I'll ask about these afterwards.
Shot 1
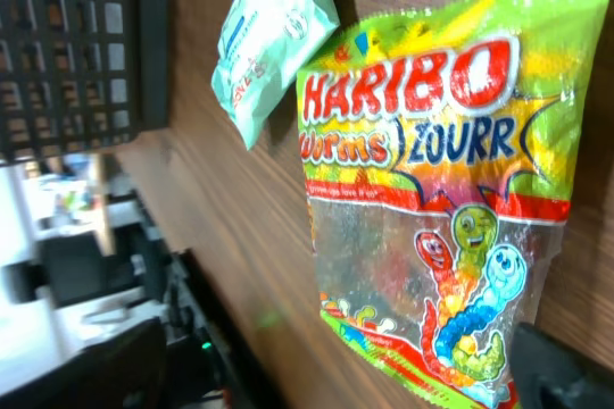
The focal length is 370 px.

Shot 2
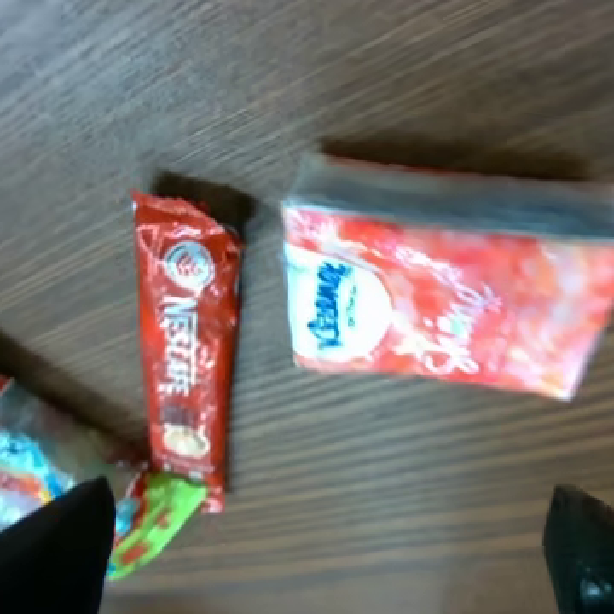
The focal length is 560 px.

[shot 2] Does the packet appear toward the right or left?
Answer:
Right
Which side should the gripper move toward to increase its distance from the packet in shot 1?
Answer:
Left
